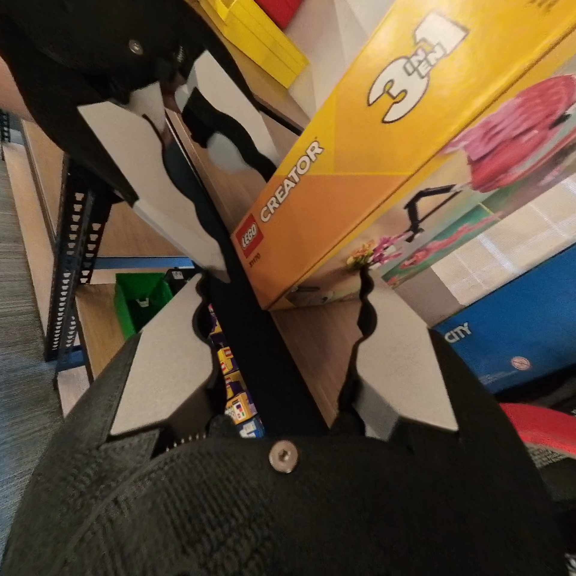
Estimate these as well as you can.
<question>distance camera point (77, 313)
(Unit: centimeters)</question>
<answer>About 54.4 cm.</answer>
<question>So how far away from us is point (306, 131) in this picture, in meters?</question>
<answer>About 0.119 m.</answer>
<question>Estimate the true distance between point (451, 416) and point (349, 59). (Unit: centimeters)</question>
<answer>About 98.3 cm.</answer>
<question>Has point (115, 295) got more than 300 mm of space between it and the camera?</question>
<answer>Yes.</answer>
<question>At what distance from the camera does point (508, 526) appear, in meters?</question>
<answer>About 0.044 m.</answer>
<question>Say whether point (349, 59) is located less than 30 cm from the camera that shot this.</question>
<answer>No.</answer>
